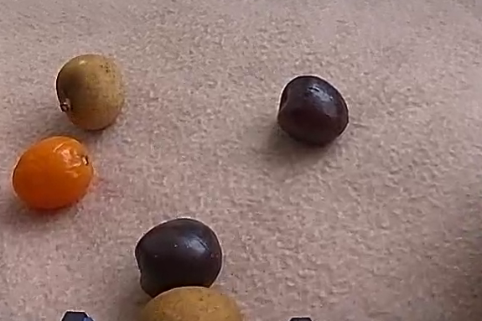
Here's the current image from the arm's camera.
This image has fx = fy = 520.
To make space for a caption beside the kiwi-like brown fruit at pixel (91, 90), away from the dark purple fruit at pixel (179, 256), should the image be padded on the right or left edge?
[1] right
[2] left
[2]
Someone directly in front of the camera, looking back at it, wants to face the small mandarin at pixel (54, 173). Should they turn left or right?
[1] left
[2] right
[2]
Reading the image from its top edge downward, does the small mandarin at pixel (54, 173) come before the kiwi-like brown fruit at pixel (91, 90)?
[1] no
[2] yes
[1]
Suppose the photo is turned upside down. Does the small mandarin at pixel (54, 173) end up nearer the top than the kiwi-like brown fruit at pixel (91, 90)?
[1] no
[2] yes
[2]
After turning the printed photo 180 degrees, which side of the kiwi-like brown fruit at pixel (91, 90) is the dark purple fruit at pixel (179, 256) on, left or right?
[1] left
[2] right
[1]
